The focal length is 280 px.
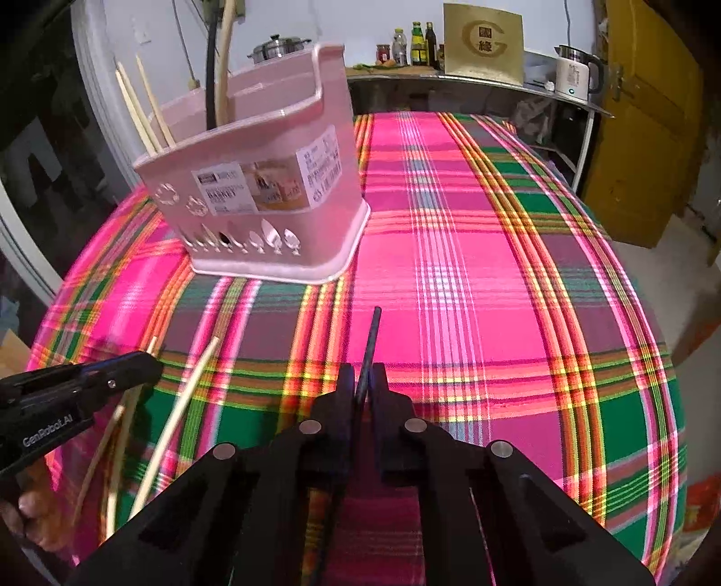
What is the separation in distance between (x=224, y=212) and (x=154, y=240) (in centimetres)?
20.0

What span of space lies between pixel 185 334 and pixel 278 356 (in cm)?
8.0

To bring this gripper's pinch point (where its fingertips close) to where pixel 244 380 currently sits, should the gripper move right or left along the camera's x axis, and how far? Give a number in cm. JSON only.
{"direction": "left", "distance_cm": 6.5}

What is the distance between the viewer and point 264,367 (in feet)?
0.480

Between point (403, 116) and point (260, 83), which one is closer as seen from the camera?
point (260, 83)

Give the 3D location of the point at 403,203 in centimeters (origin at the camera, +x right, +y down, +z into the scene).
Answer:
(3.7, -8.3, 22.1)

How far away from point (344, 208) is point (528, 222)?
148mm

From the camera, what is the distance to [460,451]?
0.065m

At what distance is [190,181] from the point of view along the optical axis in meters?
0.133

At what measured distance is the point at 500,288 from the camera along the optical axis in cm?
15.5

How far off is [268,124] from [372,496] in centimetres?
16.8

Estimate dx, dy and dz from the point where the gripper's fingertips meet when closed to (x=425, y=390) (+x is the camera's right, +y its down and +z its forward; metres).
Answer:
(0.031, 0.006, -0.002)

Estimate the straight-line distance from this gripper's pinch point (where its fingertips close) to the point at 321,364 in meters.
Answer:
0.025

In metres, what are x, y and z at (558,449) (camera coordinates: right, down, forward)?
(0.097, 0.071, 0.094)

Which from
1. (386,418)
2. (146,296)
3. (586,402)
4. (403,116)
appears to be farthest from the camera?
(403,116)

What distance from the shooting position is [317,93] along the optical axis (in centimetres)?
10.6

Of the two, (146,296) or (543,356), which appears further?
(146,296)

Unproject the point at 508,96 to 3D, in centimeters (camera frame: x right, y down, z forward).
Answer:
(70.8, -97.4, 89.1)

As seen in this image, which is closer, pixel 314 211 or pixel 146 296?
pixel 314 211

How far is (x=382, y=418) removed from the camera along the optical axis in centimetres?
8.3

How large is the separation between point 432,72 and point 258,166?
1060mm

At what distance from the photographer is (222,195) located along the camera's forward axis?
5.44 inches

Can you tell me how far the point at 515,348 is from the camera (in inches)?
5.15

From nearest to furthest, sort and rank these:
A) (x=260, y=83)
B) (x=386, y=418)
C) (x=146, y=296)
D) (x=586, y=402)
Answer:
(x=386, y=418)
(x=586, y=402)
(x=260, y=83)
(x=146, y=296)

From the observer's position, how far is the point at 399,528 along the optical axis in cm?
8.9

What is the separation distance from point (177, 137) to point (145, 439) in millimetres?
217

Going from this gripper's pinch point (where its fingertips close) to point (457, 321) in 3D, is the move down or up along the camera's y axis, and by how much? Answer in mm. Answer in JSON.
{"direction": "up", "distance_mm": 26}
